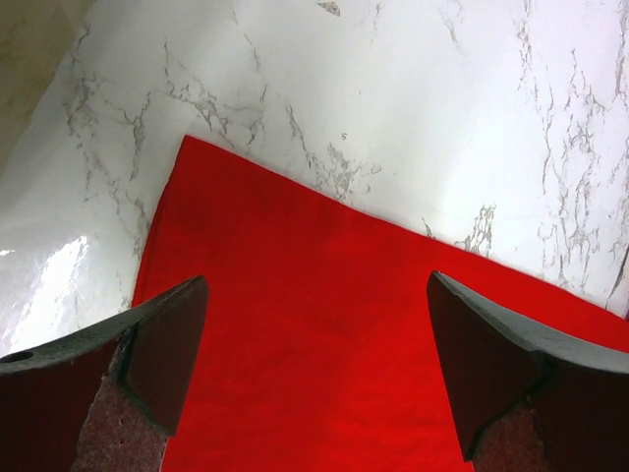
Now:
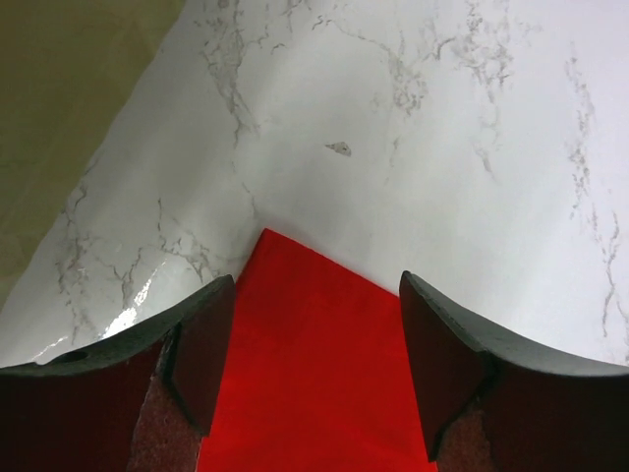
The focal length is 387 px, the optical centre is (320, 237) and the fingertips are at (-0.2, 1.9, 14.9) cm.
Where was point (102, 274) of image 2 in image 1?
[112, 118]
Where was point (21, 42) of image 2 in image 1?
out of view
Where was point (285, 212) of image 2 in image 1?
[283, 69]
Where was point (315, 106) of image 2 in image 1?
out of view
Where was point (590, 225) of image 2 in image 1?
[532, 97]
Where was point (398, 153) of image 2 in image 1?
[380, 17]
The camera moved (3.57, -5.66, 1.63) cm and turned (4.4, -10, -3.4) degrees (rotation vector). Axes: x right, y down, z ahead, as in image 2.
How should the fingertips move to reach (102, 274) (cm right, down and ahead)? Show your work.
Same point in image 1: (112, 118)
Lens distortion: small
Without the rotation = (112, 118) rotated by (-4.4, 10, 3.4) degrees = (201, 148)
Shift in y = 148 - 274 = -126 px
Pixels from centre = 148 - 237 = -89 px
Depth = (focal length * move down - pixels from centre * move ahead) / shift = (387 * (-5.66) - (-89) * 1.63) / (-126) = (-2190.42 - (-145.07)) / (-126) = -2045.35 / (-126) = 16.2 cm
Right of the camera = (x - centre x) * depth / focal length = (102 - 320) * 16.2 / 387 = -9.1 cm
Down from the camera = (y - centre y) * depth / focal length = (274 - 237) * 16.2 / 387 = 1.5 cm
From the fingertips = (right, down, depth) - fingertips = (-9.1, 1.5, 16.2) - (-0.2, 1.9, 14.9) = (-8.9, -0.4, 1.3) cm
If I closed now, would that point be between the fingertips? no
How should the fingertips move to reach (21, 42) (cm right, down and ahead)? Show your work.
Same point in image 1: out of view, so can't triangulate
Depth ≈ 13.4 cm
Right of the camera ≈ -10.5 cm
Down from the camera ≈ -6.8 cm
From the fingertips = (right, down, depth) - fingertips = (-10.5, -6.8, 13.4) - (-0.2, 1.9, 14.9) = (-10.3, -8.7, -1.5) cm
If I closed now, would that point be between the fingertips? no
